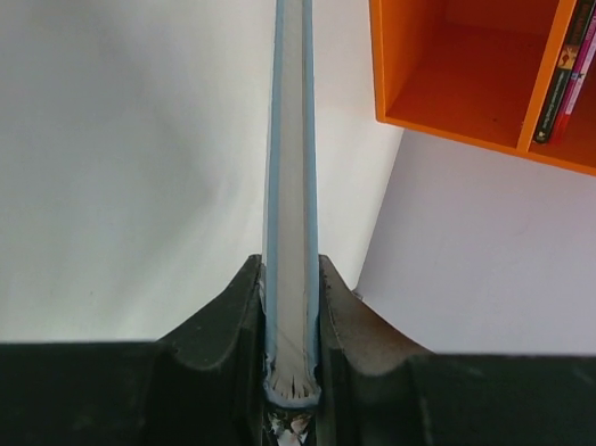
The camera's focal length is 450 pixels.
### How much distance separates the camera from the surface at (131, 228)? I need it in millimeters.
280 millimetres

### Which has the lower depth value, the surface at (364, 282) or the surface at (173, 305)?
the surface at (173, 305)

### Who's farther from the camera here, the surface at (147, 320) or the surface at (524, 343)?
the surface at (524, 343)

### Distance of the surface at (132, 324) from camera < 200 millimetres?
no

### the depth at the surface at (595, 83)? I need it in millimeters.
559 millimetres

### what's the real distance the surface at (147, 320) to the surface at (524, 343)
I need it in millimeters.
623 millimetres

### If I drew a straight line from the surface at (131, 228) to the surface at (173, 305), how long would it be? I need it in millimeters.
91 millimetres

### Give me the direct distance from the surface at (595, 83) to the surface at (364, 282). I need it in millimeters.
471 millimetres

